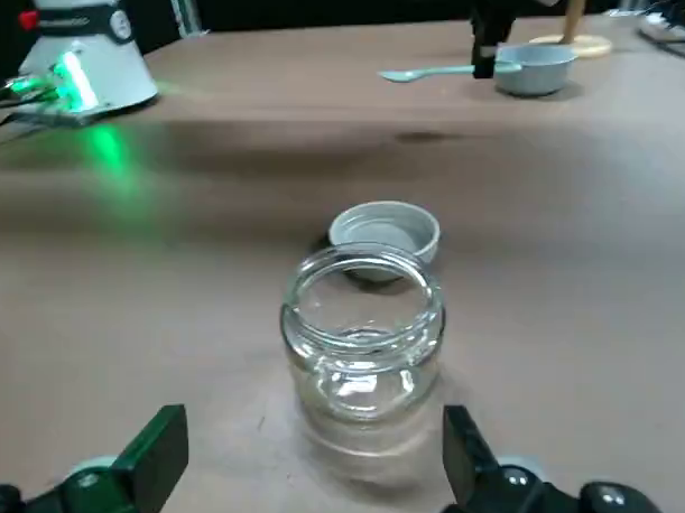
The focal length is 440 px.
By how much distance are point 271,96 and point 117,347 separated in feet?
1.777

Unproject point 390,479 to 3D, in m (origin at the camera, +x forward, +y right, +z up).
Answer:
(0.203, 0.023, -0.106)

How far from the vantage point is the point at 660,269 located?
12.09 inches

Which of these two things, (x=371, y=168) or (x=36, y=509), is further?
(x=371, y=168)

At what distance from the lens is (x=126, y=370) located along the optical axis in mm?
269

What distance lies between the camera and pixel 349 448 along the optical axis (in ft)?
0.713

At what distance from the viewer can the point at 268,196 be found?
1.438 ft

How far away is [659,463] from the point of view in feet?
0.657

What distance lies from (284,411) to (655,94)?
656mm

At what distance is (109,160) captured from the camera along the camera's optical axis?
0.546 meters

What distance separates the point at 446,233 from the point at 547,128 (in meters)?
0.268

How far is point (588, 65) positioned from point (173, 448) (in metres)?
0.846

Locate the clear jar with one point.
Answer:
(363, 337)

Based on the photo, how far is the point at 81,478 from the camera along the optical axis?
0.312ft

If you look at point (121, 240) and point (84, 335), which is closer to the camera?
point (84, 335)

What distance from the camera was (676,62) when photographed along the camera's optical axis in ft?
2.300

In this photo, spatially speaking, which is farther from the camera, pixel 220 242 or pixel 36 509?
pixel 220 242

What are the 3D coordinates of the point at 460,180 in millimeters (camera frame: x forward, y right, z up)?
(434, 117, 76)
